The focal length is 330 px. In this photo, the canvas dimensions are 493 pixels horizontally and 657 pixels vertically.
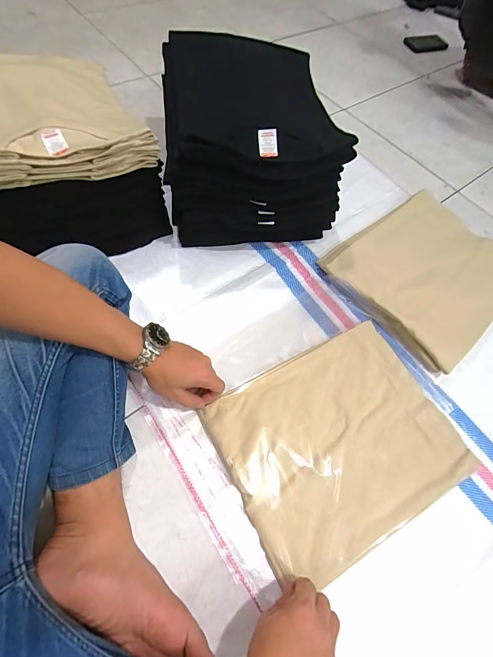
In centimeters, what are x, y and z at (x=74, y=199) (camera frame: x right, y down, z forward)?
(-26.8, -20.0, 51.3)

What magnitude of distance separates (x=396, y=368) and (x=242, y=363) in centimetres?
25.9

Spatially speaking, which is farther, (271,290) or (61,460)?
(271,290)

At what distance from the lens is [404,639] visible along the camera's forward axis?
1.334 feet

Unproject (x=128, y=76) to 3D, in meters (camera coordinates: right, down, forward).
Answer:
(-0.325, -0.693, 0.905)

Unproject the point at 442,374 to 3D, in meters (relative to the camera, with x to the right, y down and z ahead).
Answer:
(0.334, 0.079, 0.562)

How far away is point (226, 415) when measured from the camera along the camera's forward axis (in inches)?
19.67

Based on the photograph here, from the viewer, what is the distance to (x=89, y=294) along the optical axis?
38.1 cm

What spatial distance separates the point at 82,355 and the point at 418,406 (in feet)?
1.66

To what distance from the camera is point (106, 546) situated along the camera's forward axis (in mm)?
382

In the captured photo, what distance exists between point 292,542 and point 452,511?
9.27 inches

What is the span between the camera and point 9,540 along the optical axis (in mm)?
320

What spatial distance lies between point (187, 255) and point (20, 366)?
0.36 metres

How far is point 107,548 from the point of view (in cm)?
38.1

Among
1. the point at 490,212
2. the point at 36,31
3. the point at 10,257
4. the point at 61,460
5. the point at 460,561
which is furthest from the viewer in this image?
the point at 36,31

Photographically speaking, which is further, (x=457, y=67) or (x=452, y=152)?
(x=457, y=67)

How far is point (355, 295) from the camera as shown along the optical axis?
1.974 feet

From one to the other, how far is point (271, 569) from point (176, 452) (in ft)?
0.64

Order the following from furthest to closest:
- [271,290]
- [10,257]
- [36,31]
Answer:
[36,31], [271,290], [10,257]

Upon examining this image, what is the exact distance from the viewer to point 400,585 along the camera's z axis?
427 millimetres

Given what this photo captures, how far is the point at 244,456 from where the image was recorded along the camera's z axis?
472mm

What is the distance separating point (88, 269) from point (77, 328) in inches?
4.65

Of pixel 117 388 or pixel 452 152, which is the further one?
pixel 452 152
